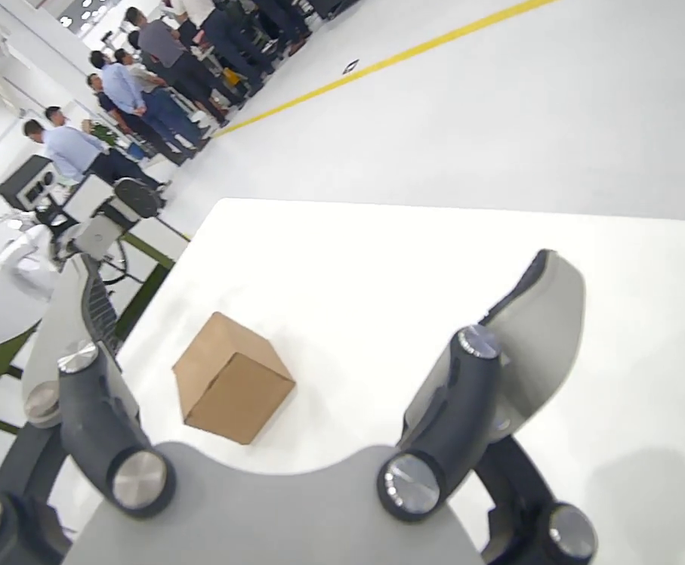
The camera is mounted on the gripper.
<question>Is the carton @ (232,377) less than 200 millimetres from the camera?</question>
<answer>no</answer>
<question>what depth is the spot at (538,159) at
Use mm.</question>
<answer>I'd say 1102 millimetres.</answer>
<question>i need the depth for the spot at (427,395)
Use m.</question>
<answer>0.083 metres or so.</answer>
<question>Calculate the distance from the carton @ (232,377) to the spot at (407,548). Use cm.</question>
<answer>Roughly 30.9 centimetres.</answer>
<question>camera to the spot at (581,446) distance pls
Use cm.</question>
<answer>Looks like 22.1 centimetres.</answer>
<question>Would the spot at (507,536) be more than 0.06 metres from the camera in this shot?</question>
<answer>yes</answer>
